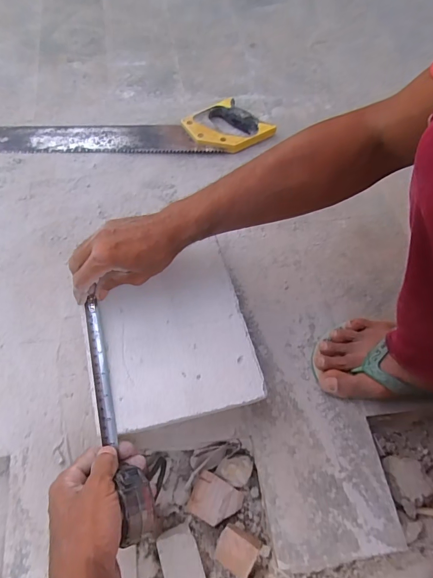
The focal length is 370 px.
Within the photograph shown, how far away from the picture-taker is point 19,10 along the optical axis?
0.781 m

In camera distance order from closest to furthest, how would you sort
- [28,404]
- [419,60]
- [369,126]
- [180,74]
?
[369,126] < [28,404] < [180,74] < [419,60]

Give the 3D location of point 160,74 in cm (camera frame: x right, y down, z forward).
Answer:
(-12.5, -45.7, 75.3)

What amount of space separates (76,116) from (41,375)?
498 millimetres

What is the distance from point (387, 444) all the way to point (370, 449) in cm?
6.3

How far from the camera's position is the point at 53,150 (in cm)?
63.7

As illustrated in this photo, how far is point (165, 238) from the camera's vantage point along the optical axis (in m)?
0.411

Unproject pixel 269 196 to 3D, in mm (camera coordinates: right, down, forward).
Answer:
(54, -103, 413)

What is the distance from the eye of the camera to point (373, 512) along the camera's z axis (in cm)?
47.5

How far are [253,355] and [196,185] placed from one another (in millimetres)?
337

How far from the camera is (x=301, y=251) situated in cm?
61.2

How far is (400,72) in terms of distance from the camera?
2.750 ft

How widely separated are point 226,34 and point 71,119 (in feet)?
1.417

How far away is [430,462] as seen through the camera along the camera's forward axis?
1.821 feet

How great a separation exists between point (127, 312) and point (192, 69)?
0.604 meters

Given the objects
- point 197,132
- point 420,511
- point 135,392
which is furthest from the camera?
point 197,132

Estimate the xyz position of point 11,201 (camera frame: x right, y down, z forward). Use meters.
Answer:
(-0.359, -0.153, 0.587)

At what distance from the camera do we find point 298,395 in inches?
20.61

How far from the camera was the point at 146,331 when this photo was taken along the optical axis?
455 millimetres

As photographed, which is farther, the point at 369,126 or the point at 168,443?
the point at 168,443

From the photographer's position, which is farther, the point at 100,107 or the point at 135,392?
the point at 100,107

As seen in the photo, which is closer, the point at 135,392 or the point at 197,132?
the point at 135,392

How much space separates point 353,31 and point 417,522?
0.966 metres
